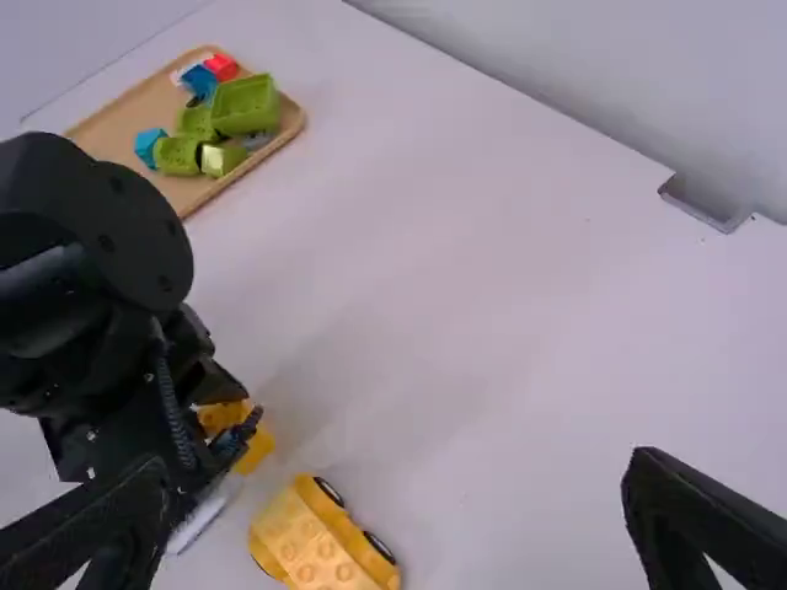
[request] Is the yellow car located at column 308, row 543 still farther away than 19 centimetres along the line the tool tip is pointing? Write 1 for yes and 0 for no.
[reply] 0
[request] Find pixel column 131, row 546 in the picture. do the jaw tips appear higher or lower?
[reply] higher
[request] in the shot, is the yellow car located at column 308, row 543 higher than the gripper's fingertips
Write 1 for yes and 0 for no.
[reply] 0
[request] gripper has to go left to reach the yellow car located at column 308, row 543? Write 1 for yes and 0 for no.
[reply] 1
